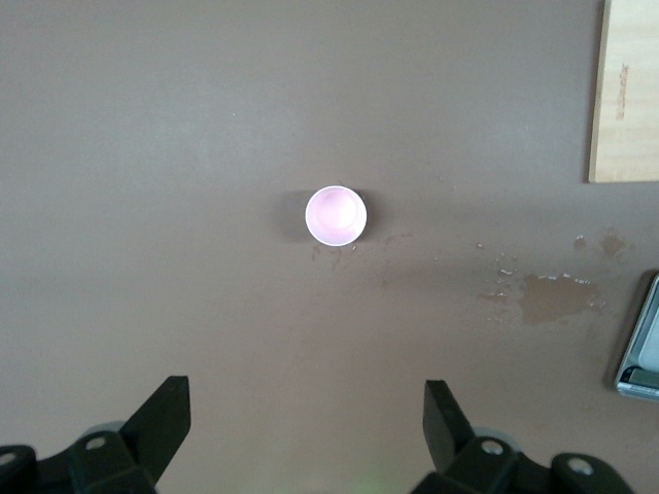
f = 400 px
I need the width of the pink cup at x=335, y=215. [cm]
roughly 8.4 cm
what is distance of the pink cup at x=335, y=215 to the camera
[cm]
roughly 56.9 cm
